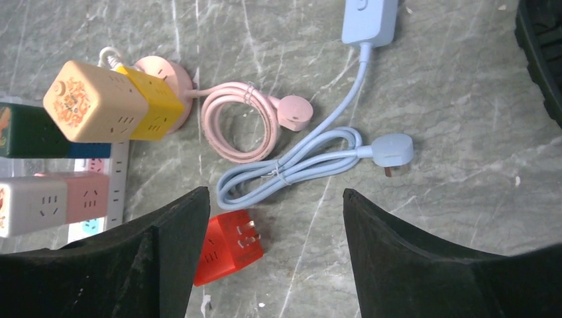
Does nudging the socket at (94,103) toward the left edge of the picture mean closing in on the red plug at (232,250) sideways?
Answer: no
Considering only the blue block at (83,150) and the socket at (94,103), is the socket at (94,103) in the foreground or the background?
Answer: the foreground
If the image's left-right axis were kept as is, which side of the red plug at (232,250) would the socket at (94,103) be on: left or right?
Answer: left
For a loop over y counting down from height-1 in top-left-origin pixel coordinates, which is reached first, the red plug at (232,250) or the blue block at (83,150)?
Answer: the red plug
